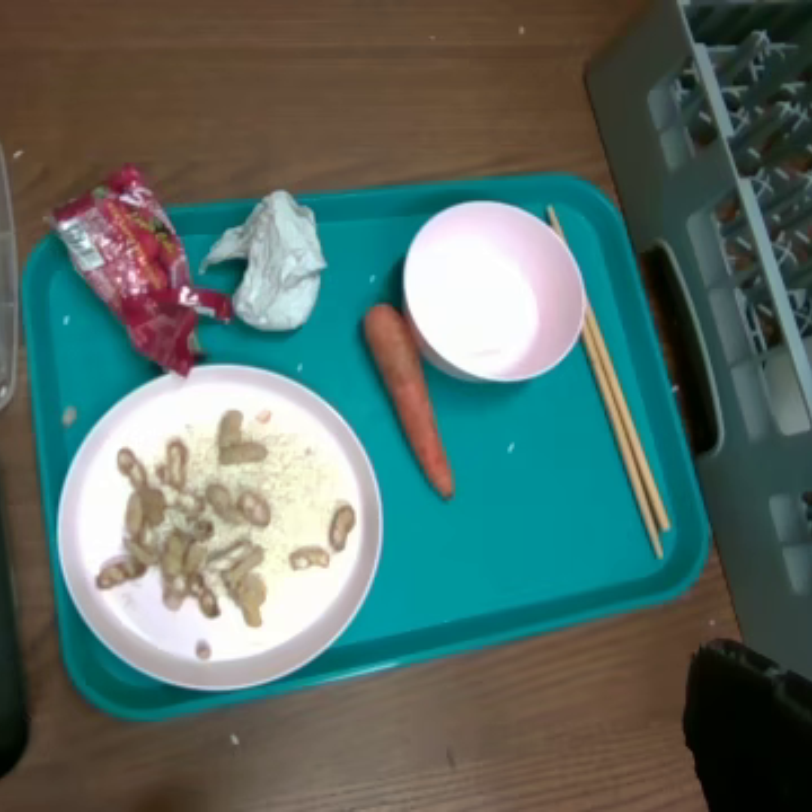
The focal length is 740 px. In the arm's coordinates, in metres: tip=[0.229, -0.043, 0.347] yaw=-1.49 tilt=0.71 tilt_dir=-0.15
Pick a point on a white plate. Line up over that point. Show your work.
White plate: pixel (149, 634)
Going straight down, the gripper lands at: (225, 602)
Offset right in the image: about -0.042 m
Offset up in the image: about -0.018 m
Image right, in the arm's axes = (cos(yaw), sin(yaw)) = (cos(-1.49), sin(-1.49)) = (0.081, -0.997)
Image up, in the arm's axes = (-sin(yaw), cos(yaw)) = (0.997, 0.081)
Move = offset right * image right + offset up * image up = -0.042 * (0.081, -0.997) + (-0.018) * (0.997, 0.081) = (-0.021, 0.040) m
Target = tip + move = (0.229, -0.043) + (-0.021, 0.040) = (0.208, -0.003) m
Distance to move = sqrt((-0.021)^2 + 0.040^2) = 0.045 m
Lined up before moving (within 0.02 m)? 0.045 >= 0.02, so no
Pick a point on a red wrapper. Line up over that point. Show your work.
Red wrapper: pixel (109, 224)
Going straight down, the gripper lands at: (225, 602)
Offset right in the image: about -0.080 m
Offset up in the image: about 0.219 m
Image right, in the arm's axes = (cos(yaw), sin(yaw)) = (cos(-1.49), sin(-1.49)) = (0.081, -0.997)
Image up, in the arm's axes = (-sin(yaw), cos(yaw)) = (0.997, 0.081)
Move = offset right * image right + offset up * image up = -0.080 * (0.081, -0.997) + 0.219 * (0.997, 0.081) = (0.212, 0.097) m
Target = tip + move = (0.229, -0.043) + (0.212, 0.097) = (0.441, 0.054) m
Distance to move = sqrt(0.212^2 + 0.097^2) = 0.233 m
Lined up before moving (within 0.02 m)? 0.233 >= 0.02, so no
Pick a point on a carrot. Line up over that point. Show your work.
Carrot: pixel (386, 328)
Going straight down, the gripper lands at: (225, 602)
Offset right in the image: about 0.092 m
Offset up in the image: about 0.168 m
Image right, in the arm's axes = (cos(yaw), sin(yaw)) = (cos(-1.49), sin(-1.49)) = (0.081, -0.997)
Image up, in the arm's axes = (-sin(yaw), cos(yaw)) = (0.997, 0.081)
Move = offset right * image right + offset up * image up = 0.092 * (0.081, -0.997) + 0.168 * (0.997, 0.081) = (0.175, -0.078) m
Target = tip + move = (0.229, -0.043) + (0.175, -0.078) = (0.404, -0.121) m
Distance to move = sqrt(0.175^2 + (-0.078)^2) = 0.192 m
Lined up before moving (within 0.02 m)? 0.192 >= 0.02, so no
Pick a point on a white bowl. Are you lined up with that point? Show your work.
White bowl: pixel (497, 303)
Going straight down, the gripper lands at: (225, 602)
Offset right in the image: about 0.172 m
Offset up in the image: about 0.197 m
Image right, in the arm's axes = (cos(yaw), sin(yaw)) = (cos(-1.49), sin(-1.49)) = (0.081, -0.997)
Image up, in the arm's axes = (-sin(yaw), cos(yaw)) = (0.997, 0.081)
Move = offset right * image right + offset up * image up = 0.172 * (0.081, -0.997) + 0.197 * (0.997, 0.081) = (0.210, -0.156) m
Target = tip + move = (0.229, -0.043) + (0.210, -0.156) = (0.439, -0.199) m
Distance to move = sqrt(0.210^2 + (-0.156)^2) = 0.262 m
Lined up (within 0.02 m)? 0.262 >= 0.02, so no
